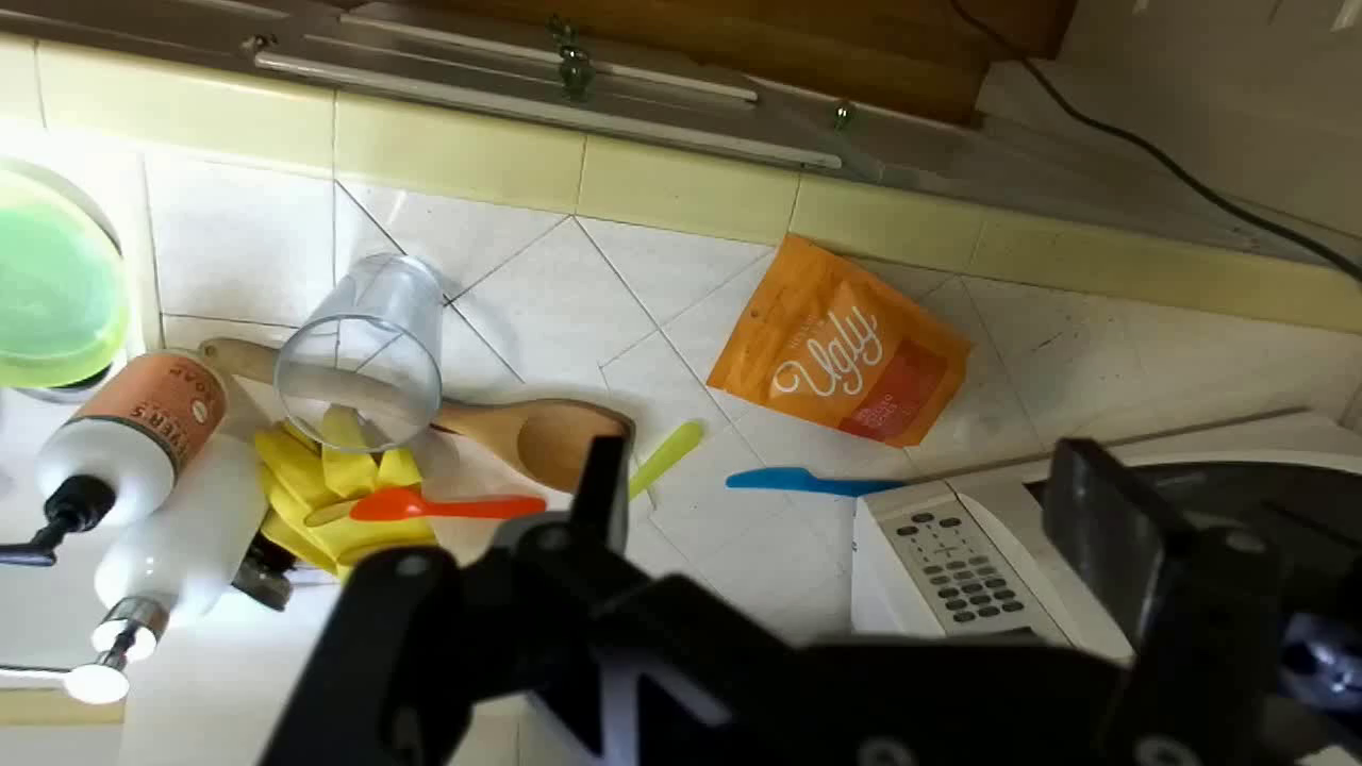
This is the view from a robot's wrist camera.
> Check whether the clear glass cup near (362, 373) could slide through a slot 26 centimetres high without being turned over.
Yes.
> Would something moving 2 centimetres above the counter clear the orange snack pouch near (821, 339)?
No.
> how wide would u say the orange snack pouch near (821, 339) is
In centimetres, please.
12.2 centimetres.
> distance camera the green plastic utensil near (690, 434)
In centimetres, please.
64.0 centimetres.
